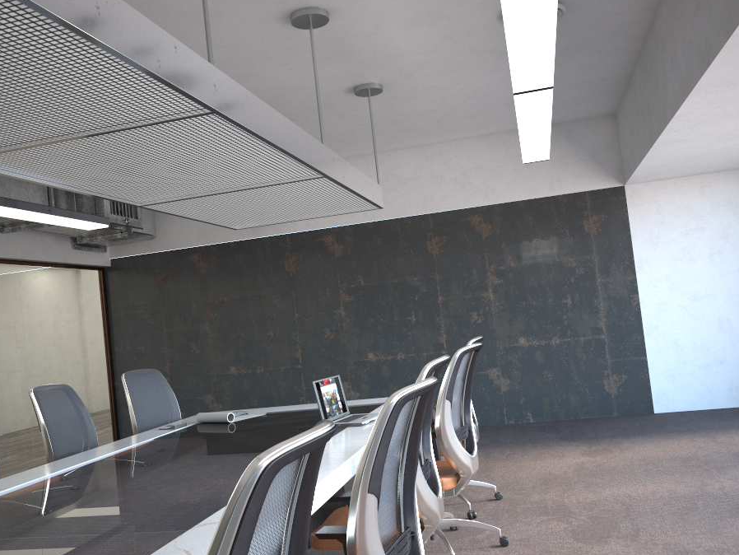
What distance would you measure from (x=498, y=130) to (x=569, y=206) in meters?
1.18

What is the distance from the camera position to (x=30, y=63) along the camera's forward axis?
7.86 ft

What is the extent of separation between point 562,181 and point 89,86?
6546 mm

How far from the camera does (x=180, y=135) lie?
11.2ft

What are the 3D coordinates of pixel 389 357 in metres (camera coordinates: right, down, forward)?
(0.24, 0.96, 8.73)

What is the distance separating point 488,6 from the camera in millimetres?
4888

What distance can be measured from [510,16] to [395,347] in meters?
6.20

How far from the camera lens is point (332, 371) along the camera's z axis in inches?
350

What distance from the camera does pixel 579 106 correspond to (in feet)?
25.3

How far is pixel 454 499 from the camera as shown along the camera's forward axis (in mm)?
5288

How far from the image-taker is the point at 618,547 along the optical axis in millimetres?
3924

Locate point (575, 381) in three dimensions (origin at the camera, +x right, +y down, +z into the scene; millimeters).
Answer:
(2324, 1174, 8239)

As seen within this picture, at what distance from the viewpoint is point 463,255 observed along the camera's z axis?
8.57m

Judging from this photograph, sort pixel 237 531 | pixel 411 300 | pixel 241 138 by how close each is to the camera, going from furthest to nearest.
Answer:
1. pixel 411 300
2. pixel 241 138
3. pixel 237 531

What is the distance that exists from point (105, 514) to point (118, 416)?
7.28 metres

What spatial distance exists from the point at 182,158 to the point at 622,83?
4.84m

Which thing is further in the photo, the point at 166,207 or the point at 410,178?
the point at 410,178

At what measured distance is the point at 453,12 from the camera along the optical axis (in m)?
4.93

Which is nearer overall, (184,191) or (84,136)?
(84,136)

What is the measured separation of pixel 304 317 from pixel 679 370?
14.2 feet

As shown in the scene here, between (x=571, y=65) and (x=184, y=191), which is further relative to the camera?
(x=571, y=65)

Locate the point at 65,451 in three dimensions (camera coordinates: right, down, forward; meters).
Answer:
(-1.95, 1.12, 4.67)

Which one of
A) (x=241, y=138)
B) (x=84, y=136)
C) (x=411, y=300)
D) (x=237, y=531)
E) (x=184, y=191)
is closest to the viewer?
(x=237, y=531)
